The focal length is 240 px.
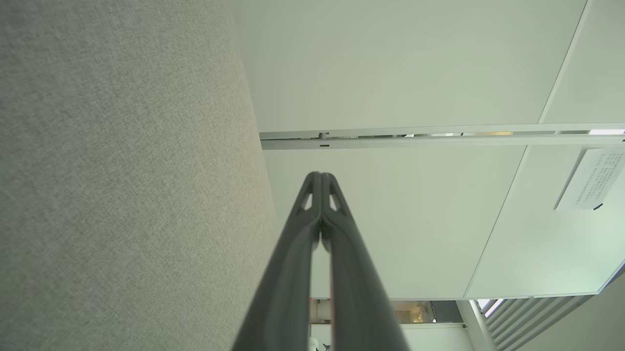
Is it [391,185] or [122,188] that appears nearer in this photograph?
[122,188]

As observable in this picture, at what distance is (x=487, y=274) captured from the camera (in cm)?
116.5

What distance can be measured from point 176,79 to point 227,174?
138 millimetres

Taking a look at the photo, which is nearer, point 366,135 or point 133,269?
point 133,269

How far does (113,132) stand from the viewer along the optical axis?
0.16 metres

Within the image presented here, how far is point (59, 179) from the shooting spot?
5.04 inches

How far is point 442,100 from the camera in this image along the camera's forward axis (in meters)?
0.77

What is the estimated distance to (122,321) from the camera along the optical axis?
0.17 metres

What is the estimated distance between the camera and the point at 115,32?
159 mm

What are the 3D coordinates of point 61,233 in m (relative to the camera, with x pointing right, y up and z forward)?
(-0.145, -0.038, 0.130)

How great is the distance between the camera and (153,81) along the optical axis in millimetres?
193

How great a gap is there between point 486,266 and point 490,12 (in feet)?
3.63

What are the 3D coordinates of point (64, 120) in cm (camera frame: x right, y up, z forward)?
(-14.2, 2.8, 12.9)

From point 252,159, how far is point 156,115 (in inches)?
9.21

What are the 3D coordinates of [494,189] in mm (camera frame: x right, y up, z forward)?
(711, -83, 914)

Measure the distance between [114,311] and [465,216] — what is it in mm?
1147

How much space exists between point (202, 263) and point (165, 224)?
8.0 cm

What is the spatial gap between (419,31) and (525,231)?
97.0 cm

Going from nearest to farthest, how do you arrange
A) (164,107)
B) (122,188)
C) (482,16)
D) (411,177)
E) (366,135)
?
(122,188) → (164,107) → (482,16) → (366,135) → (411,177)

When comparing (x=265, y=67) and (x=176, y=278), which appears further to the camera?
(x=265, y=67)

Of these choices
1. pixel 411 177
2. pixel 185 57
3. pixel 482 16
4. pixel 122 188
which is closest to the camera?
pixel 122 188

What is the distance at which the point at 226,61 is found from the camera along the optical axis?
32.9cm

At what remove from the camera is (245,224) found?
385 millimetres
